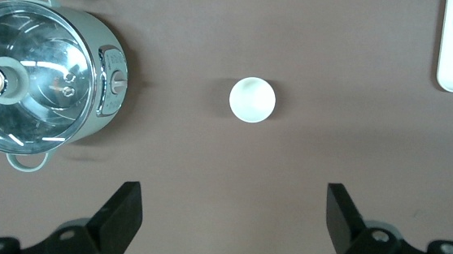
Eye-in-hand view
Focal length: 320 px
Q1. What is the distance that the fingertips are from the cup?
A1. Around 38.8 cm.

